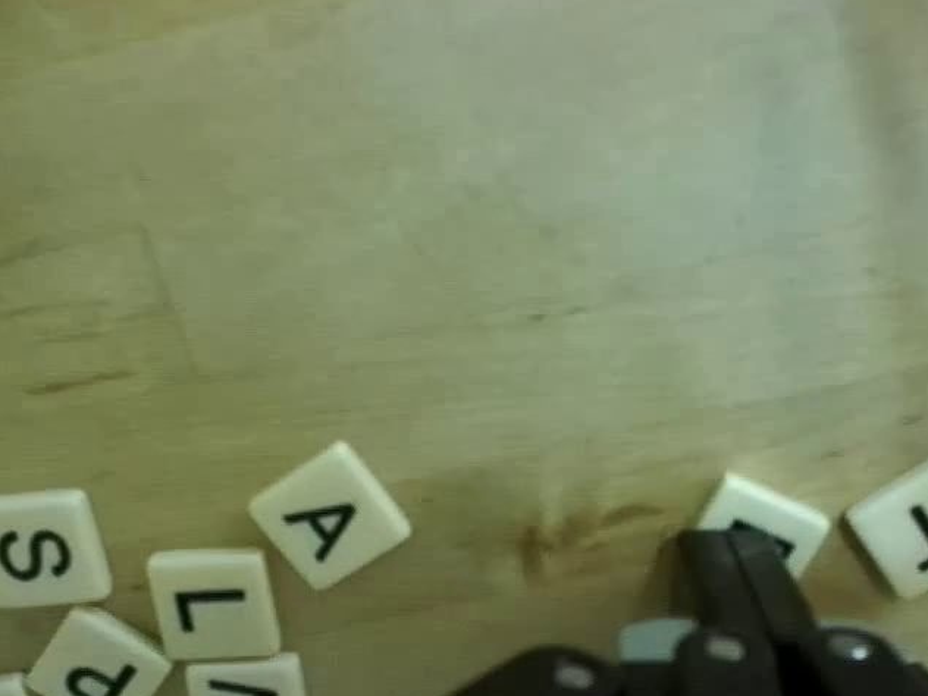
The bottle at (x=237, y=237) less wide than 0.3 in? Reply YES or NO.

no bottle in view

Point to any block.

(x=329, y=516)

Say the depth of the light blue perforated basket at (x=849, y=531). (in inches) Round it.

not in this picture

